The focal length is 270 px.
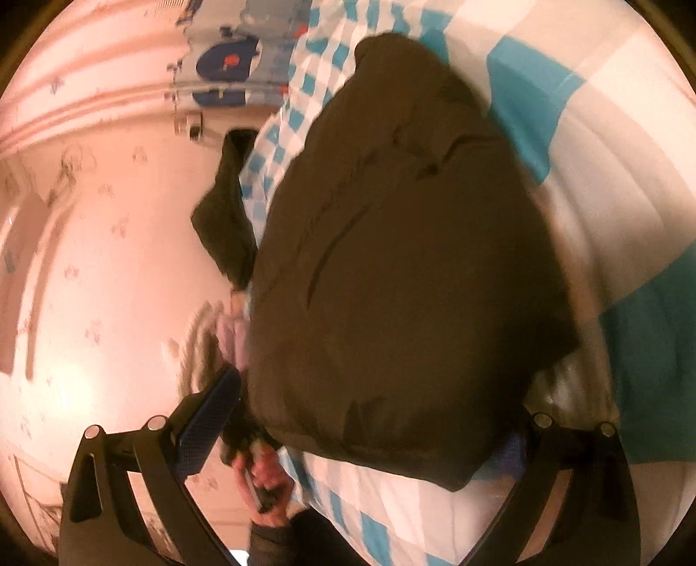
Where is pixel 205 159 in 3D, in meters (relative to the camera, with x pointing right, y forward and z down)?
(-0.726, 1.092, -0.661)

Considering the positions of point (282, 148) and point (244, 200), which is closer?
point (282, 148)

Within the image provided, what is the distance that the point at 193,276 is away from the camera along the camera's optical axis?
1002mm

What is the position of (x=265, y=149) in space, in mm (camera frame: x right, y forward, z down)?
(-258, 713, -431)

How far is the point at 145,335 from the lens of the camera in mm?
830

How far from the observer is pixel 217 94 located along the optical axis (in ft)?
2.245

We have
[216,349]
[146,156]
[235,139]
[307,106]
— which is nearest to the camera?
[307,106]

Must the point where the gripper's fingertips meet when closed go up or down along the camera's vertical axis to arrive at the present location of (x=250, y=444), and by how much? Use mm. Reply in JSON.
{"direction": "down", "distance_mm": 222}

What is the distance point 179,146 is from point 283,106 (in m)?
0.773

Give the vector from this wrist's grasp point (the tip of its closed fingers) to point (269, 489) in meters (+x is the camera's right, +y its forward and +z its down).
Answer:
(-0.121, 0.176, 0.259)

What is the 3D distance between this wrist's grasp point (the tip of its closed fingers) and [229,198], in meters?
0.934

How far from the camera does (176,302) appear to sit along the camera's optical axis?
93.4 centimetres

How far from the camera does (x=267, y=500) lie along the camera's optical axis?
0.976 feet

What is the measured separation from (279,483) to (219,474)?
2.248 ft

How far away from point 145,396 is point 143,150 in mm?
1188

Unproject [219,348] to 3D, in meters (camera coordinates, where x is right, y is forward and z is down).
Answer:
(-0.348, 0.645, 0.155)

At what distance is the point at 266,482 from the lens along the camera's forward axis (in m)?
0.307

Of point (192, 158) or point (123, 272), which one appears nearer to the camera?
point (123, 272)

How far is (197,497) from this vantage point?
65.9cm

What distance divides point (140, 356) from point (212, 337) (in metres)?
0.485

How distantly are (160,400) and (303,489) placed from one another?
762 millimetres

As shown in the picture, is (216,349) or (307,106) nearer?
(307,106)

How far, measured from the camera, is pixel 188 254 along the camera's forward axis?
3.363 ft

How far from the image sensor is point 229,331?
0.667 metres

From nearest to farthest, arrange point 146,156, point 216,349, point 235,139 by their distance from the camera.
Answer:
point 216,349, point 235,139, point 146,156

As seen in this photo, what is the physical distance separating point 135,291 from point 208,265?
0.365 meters
